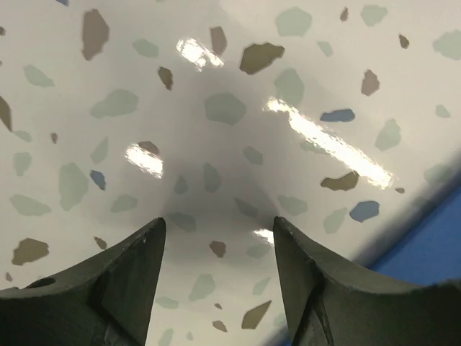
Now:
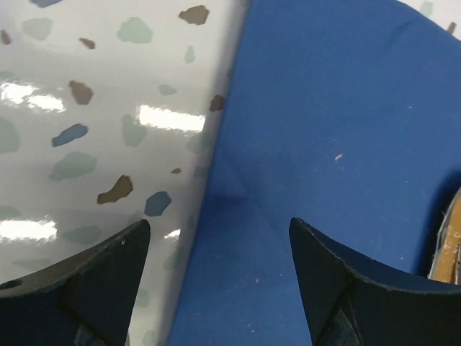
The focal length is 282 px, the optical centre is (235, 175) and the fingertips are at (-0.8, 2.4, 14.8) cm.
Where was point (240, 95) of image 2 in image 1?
out of view
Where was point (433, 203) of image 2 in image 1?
out of view
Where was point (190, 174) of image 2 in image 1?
[409, 200]
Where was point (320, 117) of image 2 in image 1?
out of view
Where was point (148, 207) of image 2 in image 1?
[355, 210]
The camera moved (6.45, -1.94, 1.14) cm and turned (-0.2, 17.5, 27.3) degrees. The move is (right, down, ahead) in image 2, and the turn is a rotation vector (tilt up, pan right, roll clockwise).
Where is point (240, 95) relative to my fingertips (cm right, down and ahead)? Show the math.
Same point in image 1: out of view, so can't triangulate
Depth by eye: about 15.2 cm
Right of the camera = (x - centre x) * depth / focal length = (240 - 235) * 15.2 / 282 = 0.3 cm
Down from the camera = (y - centre y) * depth / focal length = (95 - 175) * 15.2 / 282 = -4.3 cm
Offset = (right, down, depth) - fingertips = (0.3, -4.3, 15.2) - (-0.8, 2.4, 14.8) = (1.1, -6.7, 0.4) cm
Between the fingers? no
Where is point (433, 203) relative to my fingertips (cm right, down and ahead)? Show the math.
Same point in image 1: out of view, so can't triangulate
Depth by eye: about 24.9 cm
Right of the camera: about 17.8 cm
Down from the camera: about 2.5 cm
Offset = (right, down, depth) - fingertips = (17.8, 2.5, 24.9) - (-0.8, 2.4, 14.8) = (18.6, 0.1, 10.1) cm
Between the fingers? no
